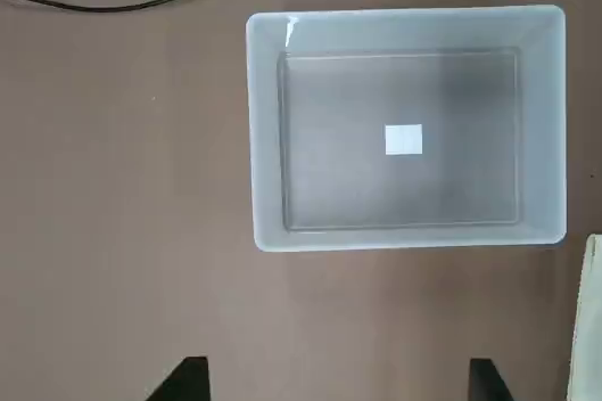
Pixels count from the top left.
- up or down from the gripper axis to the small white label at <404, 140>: up
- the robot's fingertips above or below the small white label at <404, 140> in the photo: below
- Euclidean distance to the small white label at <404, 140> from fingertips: 42.7 cm
